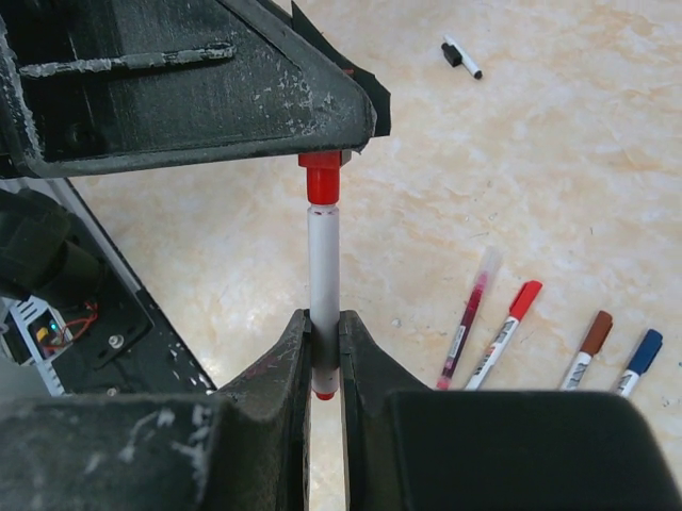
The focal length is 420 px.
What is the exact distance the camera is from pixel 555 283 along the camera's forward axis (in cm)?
38.0

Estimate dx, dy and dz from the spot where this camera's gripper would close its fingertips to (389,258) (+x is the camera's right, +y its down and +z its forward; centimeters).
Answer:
(5.2, -2.1, 26.8)

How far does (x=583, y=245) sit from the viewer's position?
1.281 ft

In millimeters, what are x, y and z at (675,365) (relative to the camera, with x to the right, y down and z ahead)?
(274, 88, 338)

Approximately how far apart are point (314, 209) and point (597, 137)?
1.432 ft

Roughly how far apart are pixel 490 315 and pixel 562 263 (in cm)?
8.5

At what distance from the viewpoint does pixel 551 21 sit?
50.8 centimetres

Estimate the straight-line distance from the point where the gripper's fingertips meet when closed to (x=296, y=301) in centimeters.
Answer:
26.9

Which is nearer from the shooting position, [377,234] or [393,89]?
[377,234]

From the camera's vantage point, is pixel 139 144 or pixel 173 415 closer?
pixel 173 415

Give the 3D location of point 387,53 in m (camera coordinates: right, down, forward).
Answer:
(0.059, -0.262, 0.530)

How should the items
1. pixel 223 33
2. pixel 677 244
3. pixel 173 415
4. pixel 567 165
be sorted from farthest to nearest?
pixel 567 165 → pixel 677 244 → pixel 223 33 → pixel 173 415

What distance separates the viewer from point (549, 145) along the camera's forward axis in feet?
1.44

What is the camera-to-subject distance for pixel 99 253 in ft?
1.53

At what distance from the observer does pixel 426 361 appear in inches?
14.62

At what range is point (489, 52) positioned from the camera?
0.51 m

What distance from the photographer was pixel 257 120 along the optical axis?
100 mm

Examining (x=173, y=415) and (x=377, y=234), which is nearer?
(x=173, y=415)

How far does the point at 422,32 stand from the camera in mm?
536

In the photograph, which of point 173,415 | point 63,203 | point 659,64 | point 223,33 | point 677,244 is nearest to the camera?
point 173,415

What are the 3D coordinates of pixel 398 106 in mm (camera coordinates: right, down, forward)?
(68, -180, 492)

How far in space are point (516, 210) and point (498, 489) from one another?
42.4cm

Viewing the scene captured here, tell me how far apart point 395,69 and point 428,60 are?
42 millimetres

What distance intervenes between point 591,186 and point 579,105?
4.12 inches

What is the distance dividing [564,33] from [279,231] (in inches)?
16.41

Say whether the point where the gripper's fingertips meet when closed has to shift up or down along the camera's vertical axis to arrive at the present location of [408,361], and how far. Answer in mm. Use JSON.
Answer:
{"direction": "down", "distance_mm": 72}

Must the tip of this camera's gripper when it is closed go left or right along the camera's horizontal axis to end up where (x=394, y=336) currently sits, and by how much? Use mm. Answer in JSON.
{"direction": "right", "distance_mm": 53}
